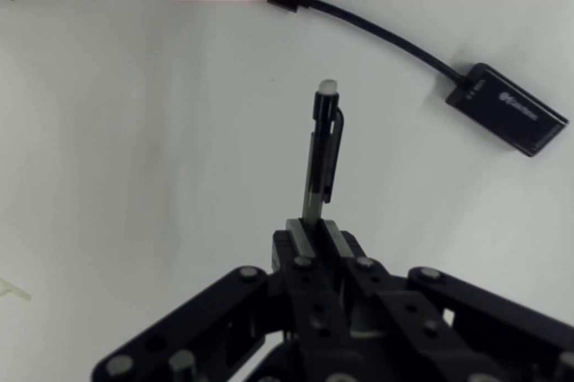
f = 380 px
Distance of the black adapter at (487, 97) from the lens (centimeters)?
21.6 cm
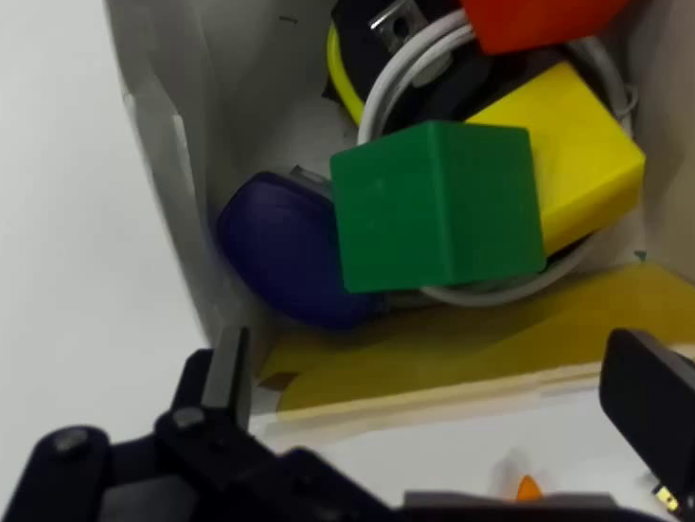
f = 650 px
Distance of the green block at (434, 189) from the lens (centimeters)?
19.5 cm
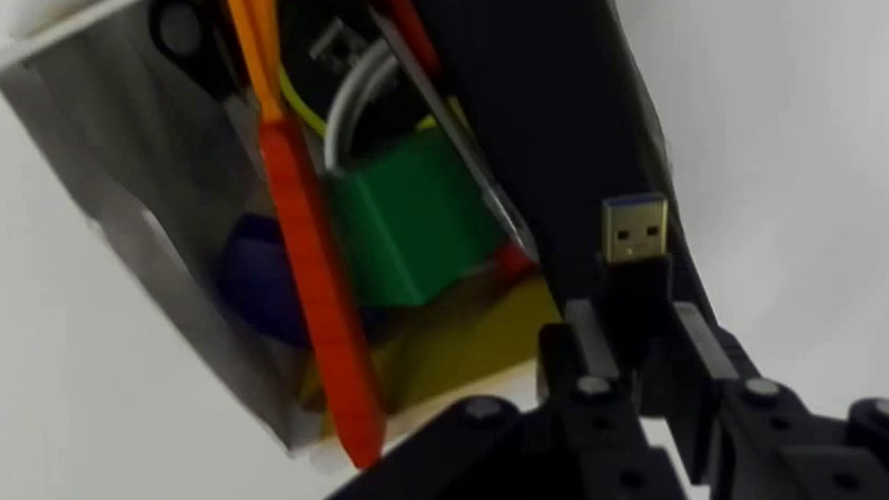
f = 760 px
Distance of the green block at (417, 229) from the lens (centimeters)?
26.3 cm
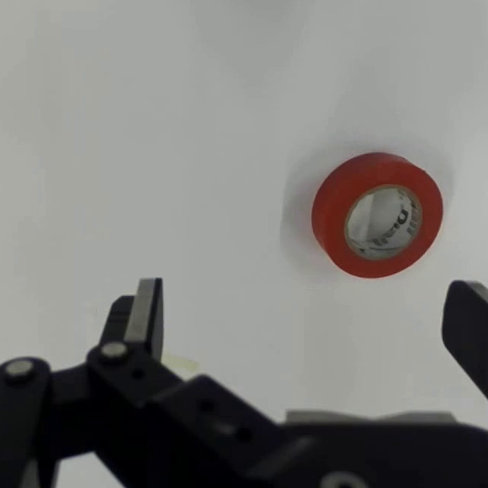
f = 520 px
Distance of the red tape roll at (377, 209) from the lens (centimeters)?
28.5 cm
